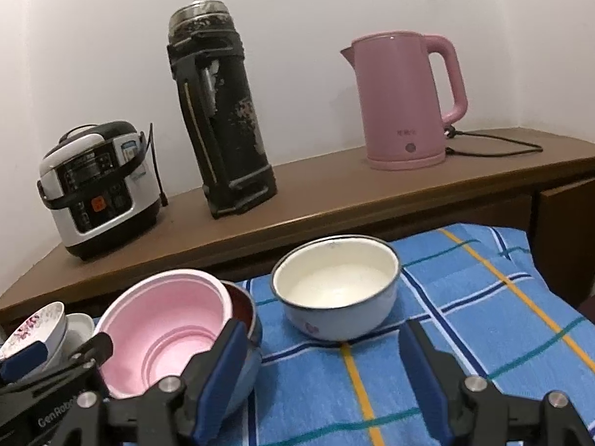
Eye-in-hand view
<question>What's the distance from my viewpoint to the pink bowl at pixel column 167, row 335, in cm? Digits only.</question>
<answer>22.1</answer>
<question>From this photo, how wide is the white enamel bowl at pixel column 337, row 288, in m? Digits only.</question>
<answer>0.099</answer>
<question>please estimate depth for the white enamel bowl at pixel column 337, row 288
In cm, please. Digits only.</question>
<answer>27.8</answer>
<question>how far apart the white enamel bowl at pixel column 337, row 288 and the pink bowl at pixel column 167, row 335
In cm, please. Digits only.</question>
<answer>15.8</answer>
